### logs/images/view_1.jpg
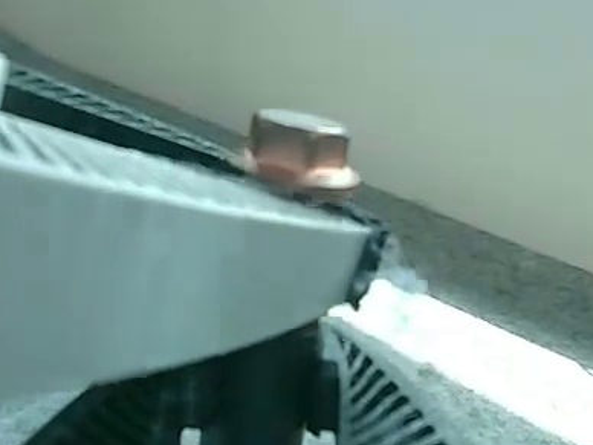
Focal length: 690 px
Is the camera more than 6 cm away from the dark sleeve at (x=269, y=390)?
Yes.
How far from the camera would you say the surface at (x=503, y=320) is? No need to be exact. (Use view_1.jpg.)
It's roughly 41 cm from the lens.
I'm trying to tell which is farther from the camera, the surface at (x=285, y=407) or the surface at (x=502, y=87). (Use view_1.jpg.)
The surface at (x=502, y=87) is farther.
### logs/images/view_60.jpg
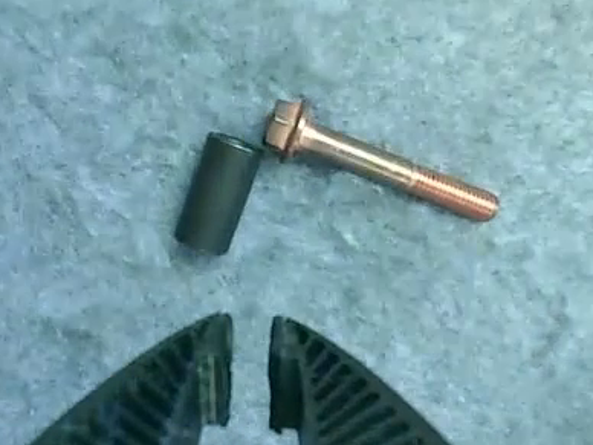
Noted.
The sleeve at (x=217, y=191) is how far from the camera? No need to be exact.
Around 21 cm.
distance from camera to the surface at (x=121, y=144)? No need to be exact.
Somewhere near 22 cm.
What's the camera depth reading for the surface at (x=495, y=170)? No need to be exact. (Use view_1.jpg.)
Maybe 49 cm.
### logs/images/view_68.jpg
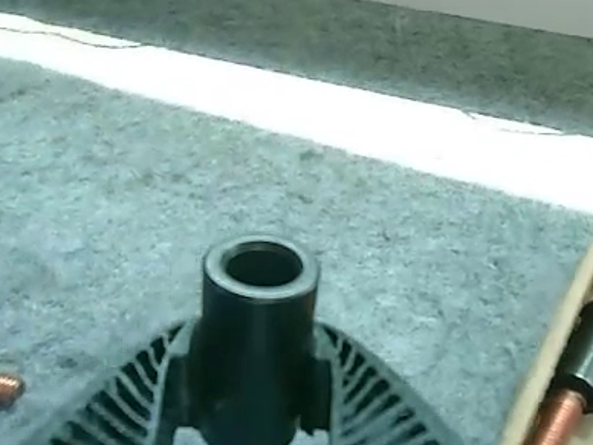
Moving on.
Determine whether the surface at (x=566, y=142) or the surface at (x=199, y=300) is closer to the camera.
It's the surface at (x=199, y=300).
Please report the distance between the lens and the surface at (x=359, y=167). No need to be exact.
Approximately 33 cm.
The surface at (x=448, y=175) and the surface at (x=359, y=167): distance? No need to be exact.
Around 4 cm.
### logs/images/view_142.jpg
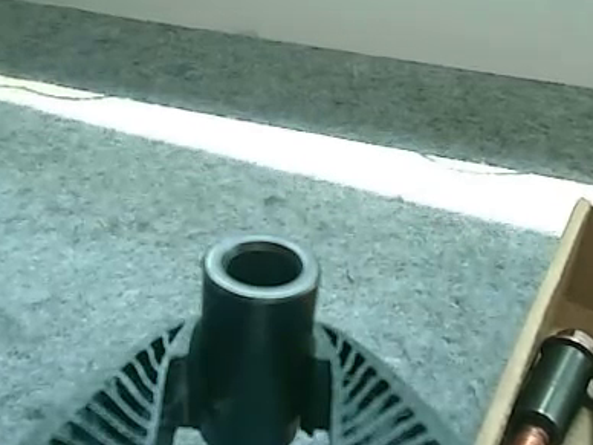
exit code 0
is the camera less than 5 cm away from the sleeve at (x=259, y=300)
No.
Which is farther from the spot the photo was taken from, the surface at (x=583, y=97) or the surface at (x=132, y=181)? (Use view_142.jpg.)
The surface at (x=583, y=97), I'd say.
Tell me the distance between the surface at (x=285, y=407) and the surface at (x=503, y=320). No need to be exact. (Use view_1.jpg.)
My estimate is 31 cm.
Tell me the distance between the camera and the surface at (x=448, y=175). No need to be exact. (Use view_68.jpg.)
It's about 33 cm away.
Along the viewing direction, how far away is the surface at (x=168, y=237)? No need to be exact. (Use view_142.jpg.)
Somewhere near 32 cm.
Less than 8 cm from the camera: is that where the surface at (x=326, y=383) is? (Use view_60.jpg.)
No.
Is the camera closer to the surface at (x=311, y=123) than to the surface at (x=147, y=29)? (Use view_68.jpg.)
Yes.
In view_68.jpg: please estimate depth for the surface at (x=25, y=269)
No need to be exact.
Approximately 28 cm.
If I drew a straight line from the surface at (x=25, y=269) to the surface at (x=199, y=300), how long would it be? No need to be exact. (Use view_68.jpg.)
~7 cm
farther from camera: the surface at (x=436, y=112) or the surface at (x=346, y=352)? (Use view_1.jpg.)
The surface at (x=436, y=112), by depth.
